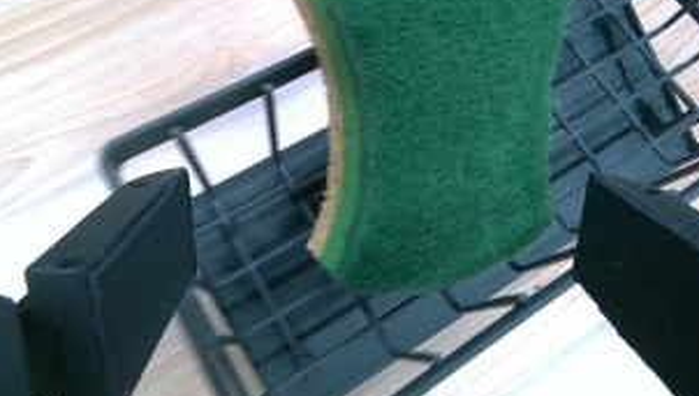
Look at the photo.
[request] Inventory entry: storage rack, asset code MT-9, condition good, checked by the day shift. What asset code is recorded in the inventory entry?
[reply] MT-9
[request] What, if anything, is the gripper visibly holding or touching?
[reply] Nothing visibly; there are gaps beside both jaws.
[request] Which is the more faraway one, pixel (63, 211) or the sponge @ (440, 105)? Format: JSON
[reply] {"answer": "pixel (63, 211)"}
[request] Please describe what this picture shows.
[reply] A green scouring sponge with a tan side is seen between two black gripper jaws, over a dark wire basket on a light wood-grain surface.
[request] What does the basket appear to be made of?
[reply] The basket appears to be made of dark-coated metal wire.
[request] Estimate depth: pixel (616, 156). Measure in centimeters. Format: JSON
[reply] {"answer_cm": 23.2}
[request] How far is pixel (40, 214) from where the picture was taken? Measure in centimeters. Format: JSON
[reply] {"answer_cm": 21.7}
